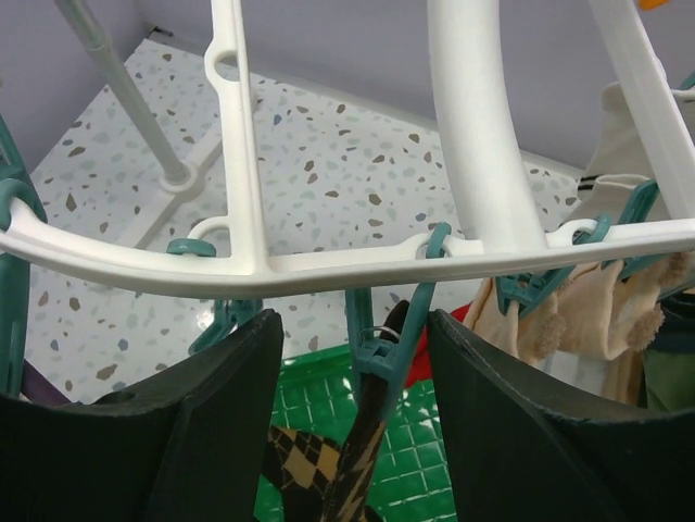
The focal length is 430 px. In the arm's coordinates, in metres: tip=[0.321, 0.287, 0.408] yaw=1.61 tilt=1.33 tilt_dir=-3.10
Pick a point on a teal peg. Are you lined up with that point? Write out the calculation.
Teal peg: at (375, 350)
Going straight down, the gripper lands at: (352, 318)
Error right in the image ≈ 0.008 m
Error up in the image ≈ -0.011 m
Image right, in the arm's axes = (cos(yaw), sin(yaw)) = (cos(1.61), sin(1.61)) = (-0.039, 0.999)
Image up, in the arm's axes = (-sin(yaw), cos(yaw)) = (-0.999, -0.039)
Move = error right * image right + error up * image up = 0.008 * (-0.039, 0.999) + (-0.011) * (-0.999, -0.039) = (0.011, 0.008) m
New position = tip + move = (0.321, 0.287) + (0.011, 0.008) = (0.332, 0.295) m
Distance to move = sqrt(0.011^2 + 0.008^2) = 0.014 m
Lined up (within 0.02 m)? 0.014 < 0.02, so yes
